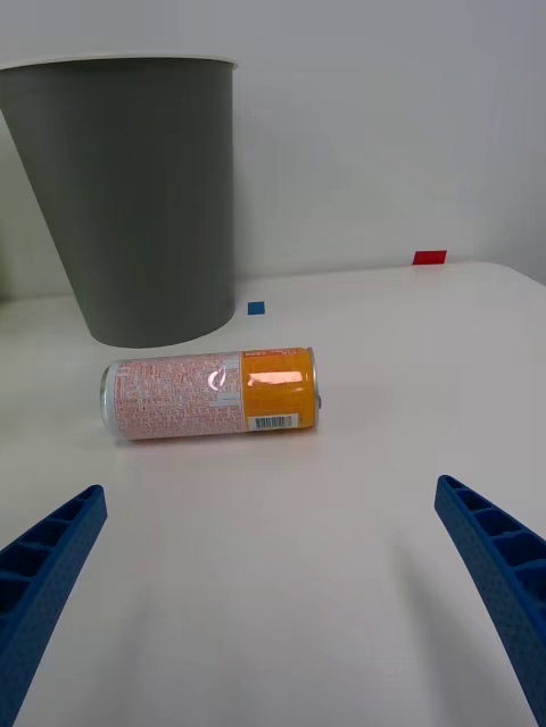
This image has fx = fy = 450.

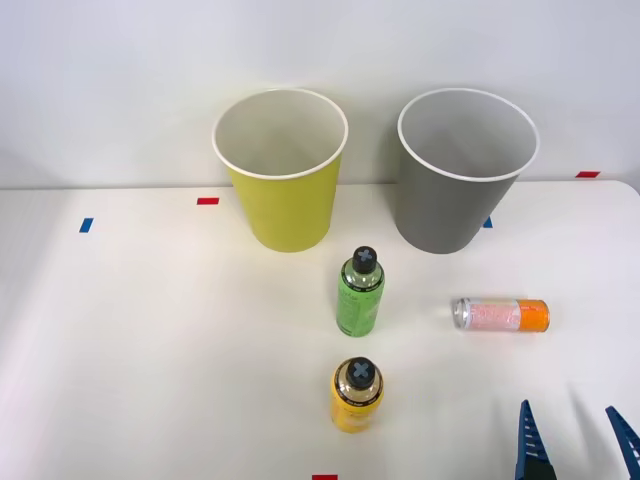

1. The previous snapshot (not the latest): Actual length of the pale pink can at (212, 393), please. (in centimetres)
13.1cm
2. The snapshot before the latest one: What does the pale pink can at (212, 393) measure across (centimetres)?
5.1cm
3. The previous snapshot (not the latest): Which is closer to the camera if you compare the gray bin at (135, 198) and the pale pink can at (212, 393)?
the pale pink can
